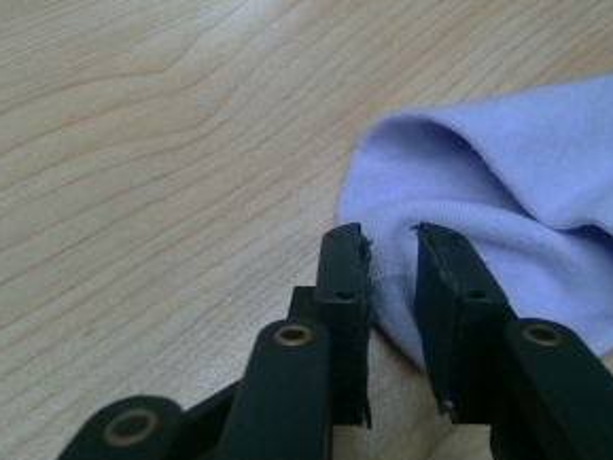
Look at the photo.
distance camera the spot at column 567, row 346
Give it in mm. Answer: 62 millimeters.
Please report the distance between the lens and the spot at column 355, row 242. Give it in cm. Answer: 9.0 centimeters.
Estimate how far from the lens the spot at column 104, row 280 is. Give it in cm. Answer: 11.4 centimeters.
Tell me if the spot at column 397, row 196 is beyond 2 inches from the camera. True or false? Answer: True.
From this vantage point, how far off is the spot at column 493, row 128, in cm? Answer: 9.6 centimeters.
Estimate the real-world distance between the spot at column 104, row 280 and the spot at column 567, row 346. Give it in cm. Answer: 10.0 centimeters.
